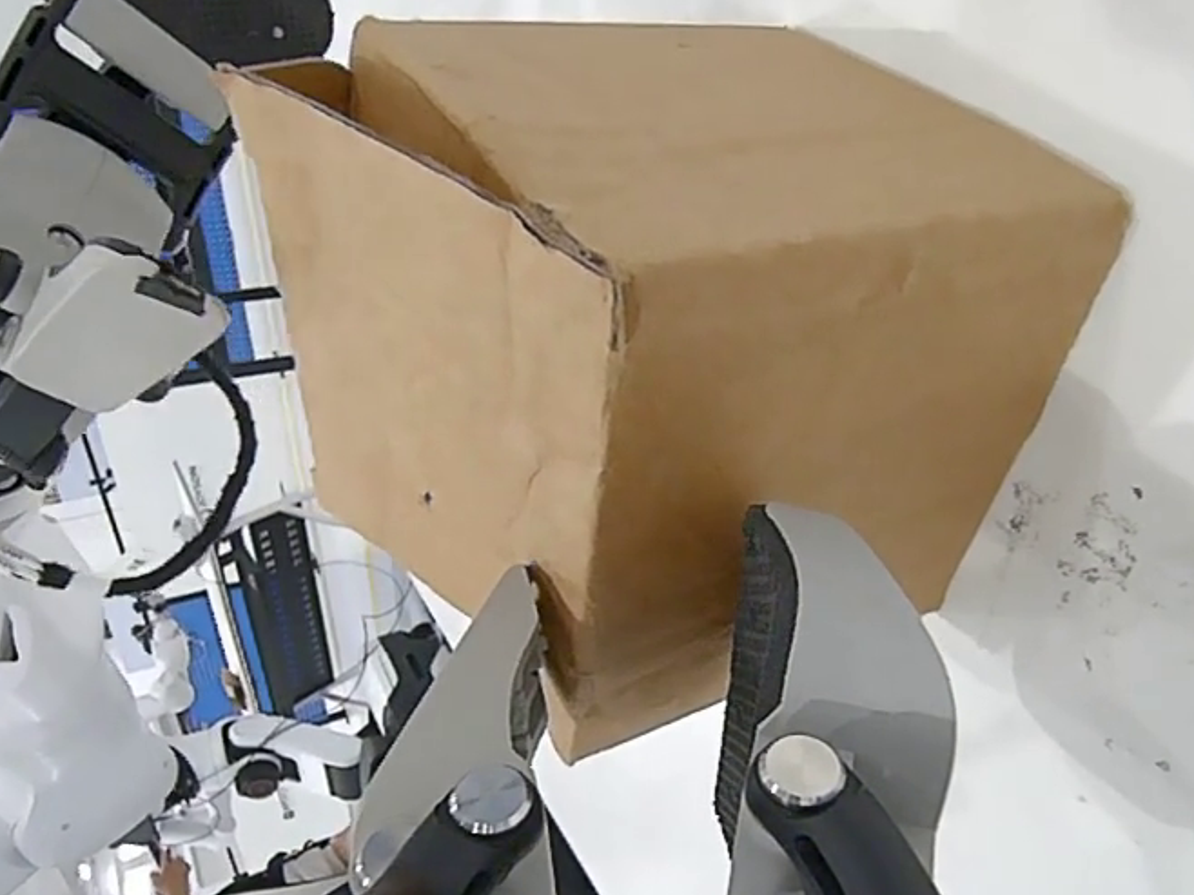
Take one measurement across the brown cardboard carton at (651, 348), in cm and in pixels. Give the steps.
Physical span ≈ 12.0 cm
Edge pixels: (311, 424), (1121, 244)
Span in pixels = √((1121 - 311)² + (424 - 244)²) = 830 px
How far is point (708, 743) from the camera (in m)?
0.267
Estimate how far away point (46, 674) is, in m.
0.343
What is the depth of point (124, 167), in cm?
20.3
